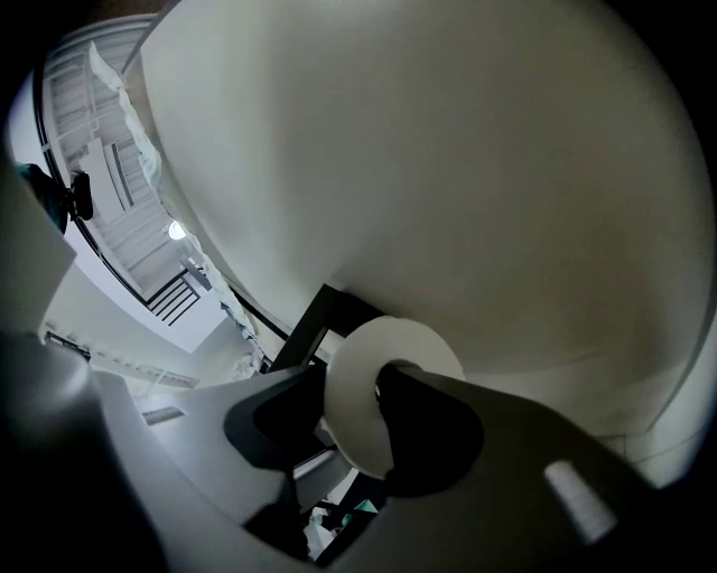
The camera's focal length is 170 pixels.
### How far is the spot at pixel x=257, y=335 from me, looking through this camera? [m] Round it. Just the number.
1.11

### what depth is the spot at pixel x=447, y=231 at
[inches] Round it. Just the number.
3

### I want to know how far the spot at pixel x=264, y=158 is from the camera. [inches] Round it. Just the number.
3

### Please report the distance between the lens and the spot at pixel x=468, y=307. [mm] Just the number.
92

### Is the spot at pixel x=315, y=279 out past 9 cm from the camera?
yes

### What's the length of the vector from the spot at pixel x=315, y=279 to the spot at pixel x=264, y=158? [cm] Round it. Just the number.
12

